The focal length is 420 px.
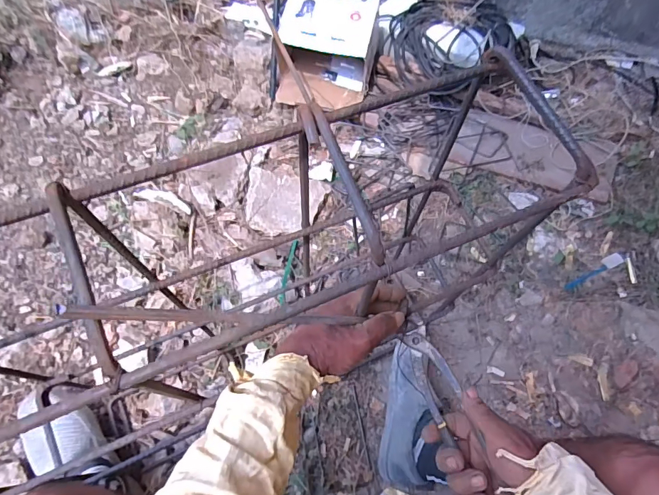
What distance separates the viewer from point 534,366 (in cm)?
78.7

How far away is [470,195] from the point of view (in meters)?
0.993

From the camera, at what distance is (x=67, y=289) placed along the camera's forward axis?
886 millimetres

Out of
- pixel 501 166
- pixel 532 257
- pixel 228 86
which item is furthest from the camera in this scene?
pixel 228 86

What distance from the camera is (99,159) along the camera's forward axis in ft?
3.394

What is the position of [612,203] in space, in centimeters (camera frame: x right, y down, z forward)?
(65.8, -10.1, 92.7)

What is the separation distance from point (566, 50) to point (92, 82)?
50.48 inches

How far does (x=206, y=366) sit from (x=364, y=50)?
783 mm

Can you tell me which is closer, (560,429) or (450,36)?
(560,429)

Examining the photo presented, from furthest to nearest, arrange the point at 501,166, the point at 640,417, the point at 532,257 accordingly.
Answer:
the point at 501,166 > the point at 532,257 > the point at 640,417

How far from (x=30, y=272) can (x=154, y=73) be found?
22.31 inches

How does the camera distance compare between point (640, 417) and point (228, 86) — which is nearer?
point (640, 417)

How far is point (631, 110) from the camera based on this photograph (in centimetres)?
106.0

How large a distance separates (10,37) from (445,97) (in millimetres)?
1076

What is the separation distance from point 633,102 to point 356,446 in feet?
3.622

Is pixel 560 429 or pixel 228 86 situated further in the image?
pixel 228 86

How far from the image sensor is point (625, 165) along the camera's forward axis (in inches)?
37.47

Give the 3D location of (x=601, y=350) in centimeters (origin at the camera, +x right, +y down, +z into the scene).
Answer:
(55.0, 20.8, 78.7)

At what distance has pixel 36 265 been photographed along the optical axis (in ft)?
2.988

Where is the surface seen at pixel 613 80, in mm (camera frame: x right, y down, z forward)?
(778, -453, 1119)

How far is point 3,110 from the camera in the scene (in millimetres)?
1075

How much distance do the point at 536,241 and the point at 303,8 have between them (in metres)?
0.788

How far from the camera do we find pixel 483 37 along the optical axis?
43.52 inches
